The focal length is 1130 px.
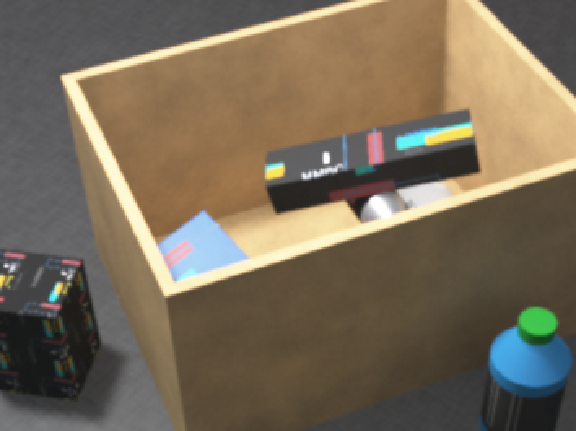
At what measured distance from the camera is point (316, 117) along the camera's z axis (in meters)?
1.17

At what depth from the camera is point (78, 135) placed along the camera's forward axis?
103.5 cm

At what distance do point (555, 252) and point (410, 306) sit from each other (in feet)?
0.46

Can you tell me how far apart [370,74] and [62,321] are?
0.41m

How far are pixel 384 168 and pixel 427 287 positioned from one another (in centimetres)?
11.9

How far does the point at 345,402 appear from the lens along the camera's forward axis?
1000mm

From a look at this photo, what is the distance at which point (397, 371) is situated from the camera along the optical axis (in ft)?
3.29

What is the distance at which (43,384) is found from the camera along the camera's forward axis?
1.02 m

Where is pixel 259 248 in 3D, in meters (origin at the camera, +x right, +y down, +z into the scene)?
(-0.030, 0.034, 1.171)

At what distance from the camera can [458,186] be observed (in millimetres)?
1234

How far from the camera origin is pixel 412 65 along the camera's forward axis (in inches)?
46.33

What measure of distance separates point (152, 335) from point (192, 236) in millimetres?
95

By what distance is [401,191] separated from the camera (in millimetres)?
1061

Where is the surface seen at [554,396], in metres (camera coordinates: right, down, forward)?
(0.219, 0.149, 0.922)
